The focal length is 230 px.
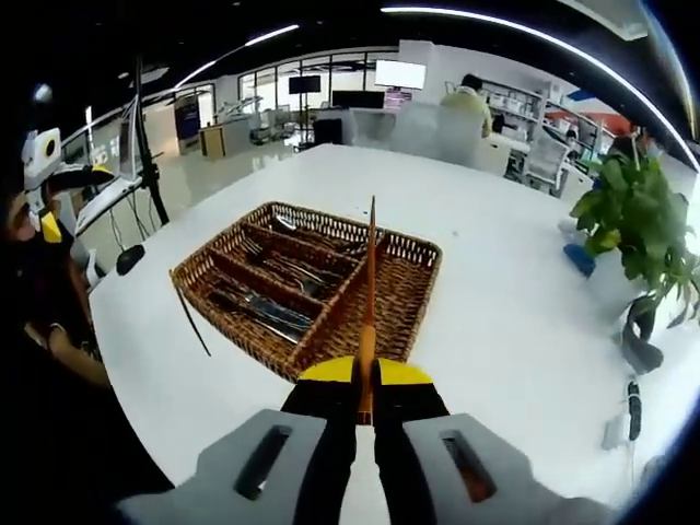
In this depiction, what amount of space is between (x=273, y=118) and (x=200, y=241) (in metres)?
5.73

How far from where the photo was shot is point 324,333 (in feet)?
0.82

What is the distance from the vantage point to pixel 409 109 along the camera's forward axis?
101.6cm

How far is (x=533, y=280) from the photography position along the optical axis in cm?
36.4

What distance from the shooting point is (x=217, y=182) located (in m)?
2.96

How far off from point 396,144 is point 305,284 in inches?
41.31

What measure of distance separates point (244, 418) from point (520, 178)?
300.7 centimetres

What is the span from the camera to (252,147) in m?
4.54

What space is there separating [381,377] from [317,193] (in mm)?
561

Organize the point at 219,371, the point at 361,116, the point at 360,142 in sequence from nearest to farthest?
the point at 219,371
the point at 361,116
the point at 360,142

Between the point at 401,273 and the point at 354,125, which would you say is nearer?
the point at 401,273

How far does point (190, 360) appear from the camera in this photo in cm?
21.2

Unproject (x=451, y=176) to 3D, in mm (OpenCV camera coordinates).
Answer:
(314, -282, 750)

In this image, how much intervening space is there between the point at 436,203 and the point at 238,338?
1.738ft

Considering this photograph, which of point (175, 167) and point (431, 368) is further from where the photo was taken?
point (175, 167)

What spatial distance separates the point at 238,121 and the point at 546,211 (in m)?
5.42

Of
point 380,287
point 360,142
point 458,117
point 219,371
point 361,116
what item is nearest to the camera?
point 219,371

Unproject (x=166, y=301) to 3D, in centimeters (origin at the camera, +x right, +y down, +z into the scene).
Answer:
(-33.5, 7.8, 28.3)

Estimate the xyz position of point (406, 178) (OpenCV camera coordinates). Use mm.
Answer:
(137, -243, 696)

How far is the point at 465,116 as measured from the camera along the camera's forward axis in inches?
35.47

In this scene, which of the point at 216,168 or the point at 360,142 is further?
the point at 216,168

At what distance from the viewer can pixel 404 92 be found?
244.2 centimetres

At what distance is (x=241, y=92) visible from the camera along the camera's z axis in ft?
15.23
